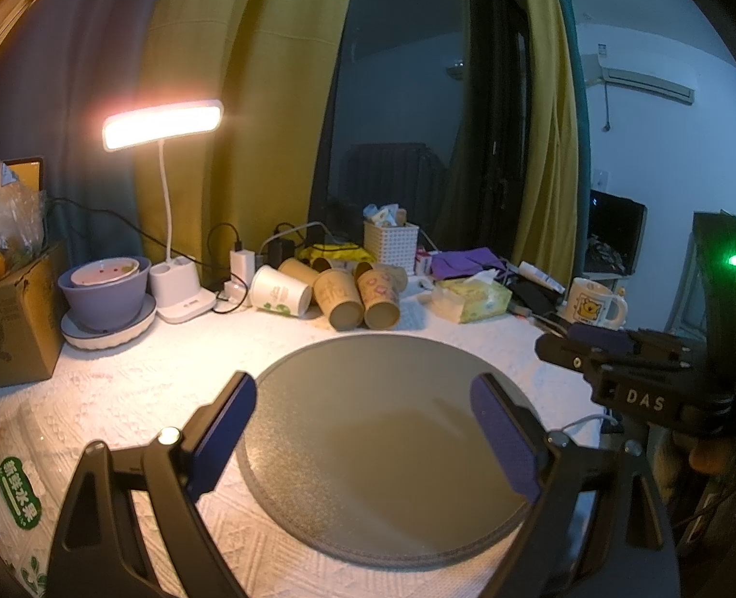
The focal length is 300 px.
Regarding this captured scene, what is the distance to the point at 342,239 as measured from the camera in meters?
0.758

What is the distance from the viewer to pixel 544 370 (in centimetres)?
35.6

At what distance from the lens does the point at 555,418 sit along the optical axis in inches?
10.53

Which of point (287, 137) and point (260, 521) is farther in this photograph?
point (287, 137)

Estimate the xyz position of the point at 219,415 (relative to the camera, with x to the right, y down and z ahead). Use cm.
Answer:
(-4.8, 3.8, 8.3)

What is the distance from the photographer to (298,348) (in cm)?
37.9

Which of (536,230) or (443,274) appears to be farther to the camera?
(536,230)

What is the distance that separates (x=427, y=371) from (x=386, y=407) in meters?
0.085

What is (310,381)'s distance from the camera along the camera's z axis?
0.313m

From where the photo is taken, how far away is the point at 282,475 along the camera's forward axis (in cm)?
19.6

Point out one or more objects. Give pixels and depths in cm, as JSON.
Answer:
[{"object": "round grey mat", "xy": [387, 429], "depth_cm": 25.6}]

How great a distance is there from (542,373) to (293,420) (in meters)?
0.326

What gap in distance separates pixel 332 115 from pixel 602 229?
1733mm

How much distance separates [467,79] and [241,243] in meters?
1.226

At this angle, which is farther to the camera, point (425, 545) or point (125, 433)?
point (125, 433)

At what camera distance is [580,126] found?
0.874 metres

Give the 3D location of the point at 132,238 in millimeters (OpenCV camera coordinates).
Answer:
(-390, -101, 368)

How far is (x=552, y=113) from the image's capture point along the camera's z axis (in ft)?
2.831
